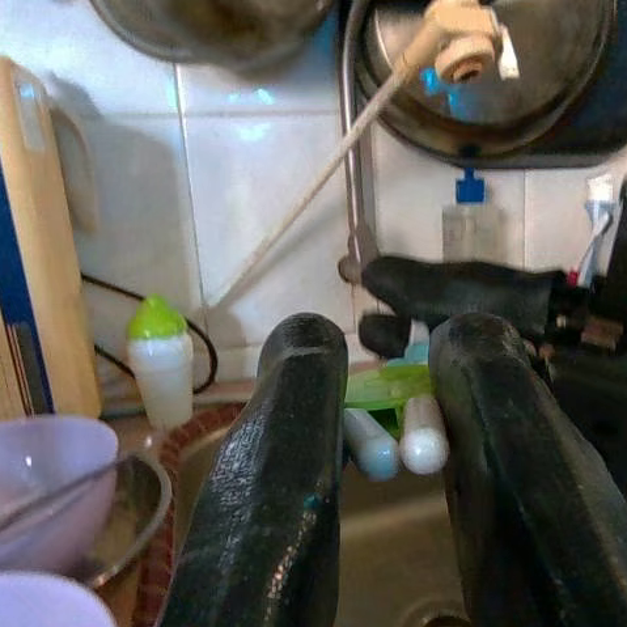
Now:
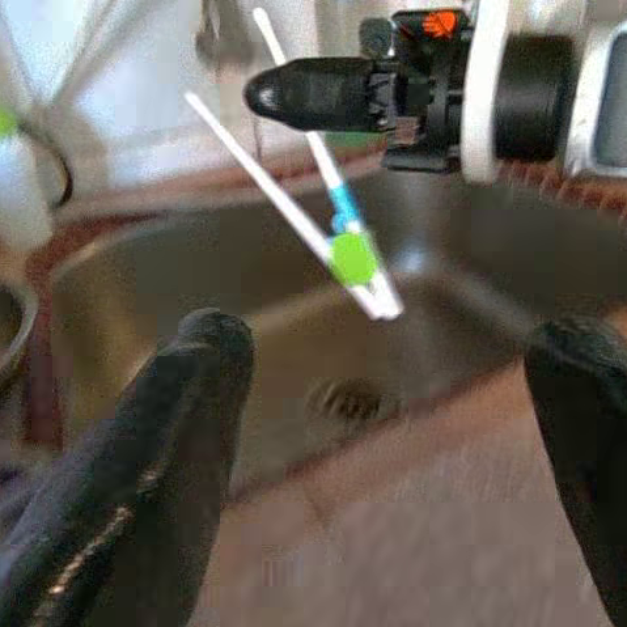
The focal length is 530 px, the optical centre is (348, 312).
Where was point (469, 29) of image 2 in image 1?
moved
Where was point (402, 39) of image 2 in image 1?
moved
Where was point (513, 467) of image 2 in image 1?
out of view
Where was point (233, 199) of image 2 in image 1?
hidden
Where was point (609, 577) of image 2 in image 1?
on the gripper
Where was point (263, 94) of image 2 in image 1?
moved
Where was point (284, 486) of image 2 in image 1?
out of view
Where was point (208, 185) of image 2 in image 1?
hidden
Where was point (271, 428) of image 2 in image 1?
out of view
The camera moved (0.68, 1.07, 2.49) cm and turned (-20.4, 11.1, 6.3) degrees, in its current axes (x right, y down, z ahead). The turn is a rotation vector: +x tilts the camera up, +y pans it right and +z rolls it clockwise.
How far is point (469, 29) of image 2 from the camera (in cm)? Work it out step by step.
Same point in image 1: it moved, so can't triangulate
Depth ≈ 19.9 cm
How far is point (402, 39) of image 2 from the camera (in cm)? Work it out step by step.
Same point in image 1: it moved, so can't triangulate
Depth ≈ 20.8 cm
